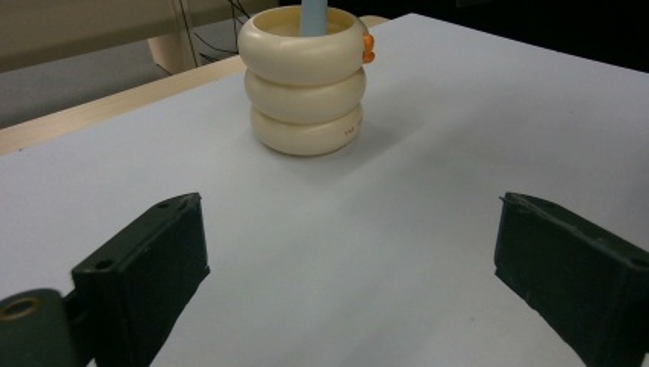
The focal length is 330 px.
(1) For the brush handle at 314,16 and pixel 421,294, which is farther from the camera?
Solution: brush handle at 314,16
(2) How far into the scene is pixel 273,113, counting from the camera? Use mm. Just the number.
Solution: 261
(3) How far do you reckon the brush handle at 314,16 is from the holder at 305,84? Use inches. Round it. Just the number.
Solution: 2
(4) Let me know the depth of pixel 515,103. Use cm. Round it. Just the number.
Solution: 36
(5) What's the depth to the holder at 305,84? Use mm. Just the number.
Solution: 243
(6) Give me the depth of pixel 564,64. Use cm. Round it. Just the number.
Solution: 43
